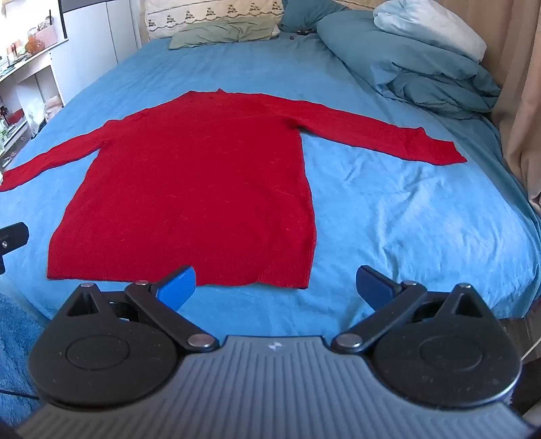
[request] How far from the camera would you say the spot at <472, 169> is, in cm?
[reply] 44.9 cm.
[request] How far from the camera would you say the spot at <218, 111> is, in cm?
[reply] 57.6 cm.
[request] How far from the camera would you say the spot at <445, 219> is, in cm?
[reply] 34.2 cm.
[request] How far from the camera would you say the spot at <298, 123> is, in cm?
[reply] 51.1 cm.
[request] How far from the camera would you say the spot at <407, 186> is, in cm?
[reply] 39.5 cm.
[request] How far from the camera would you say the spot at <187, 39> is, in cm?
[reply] 118.3 cm.
